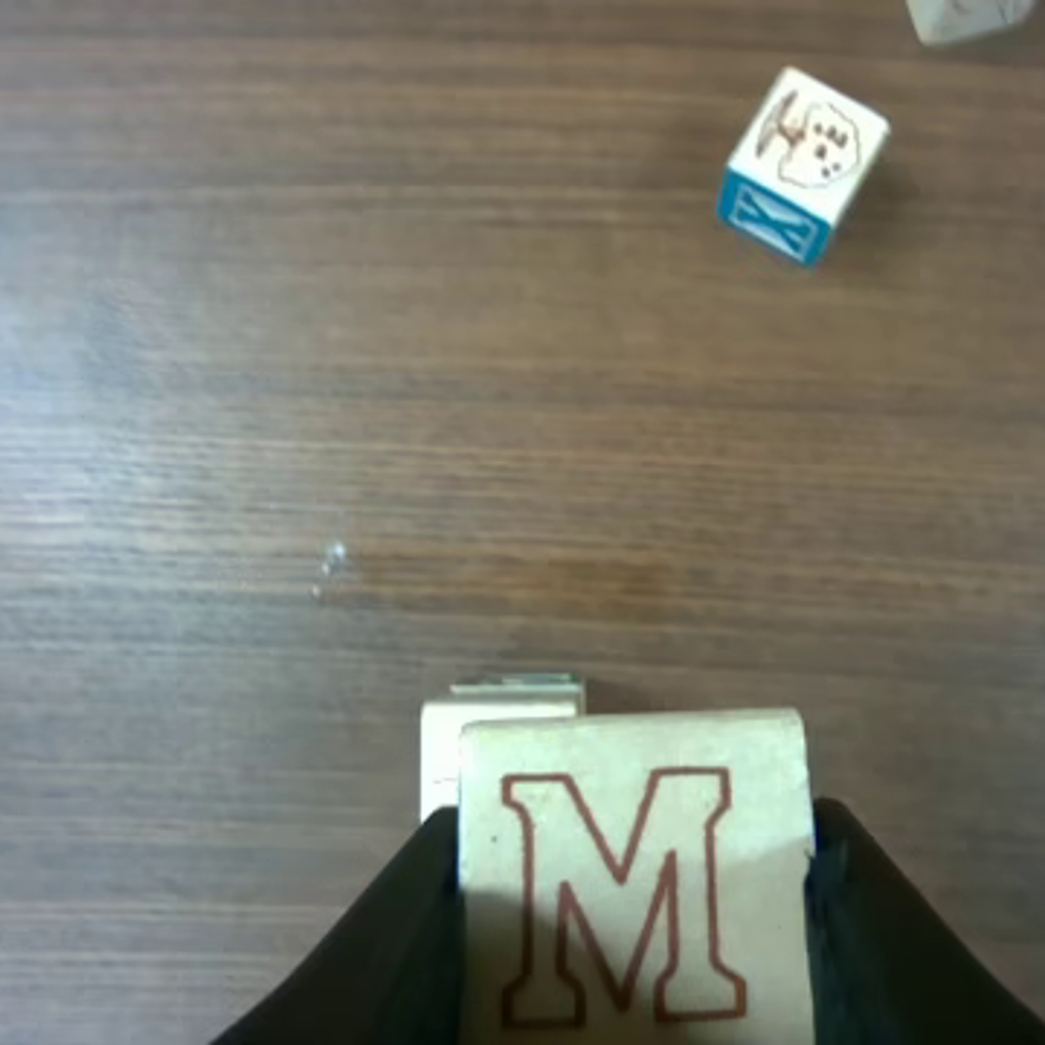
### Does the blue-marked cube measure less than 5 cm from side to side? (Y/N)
Y

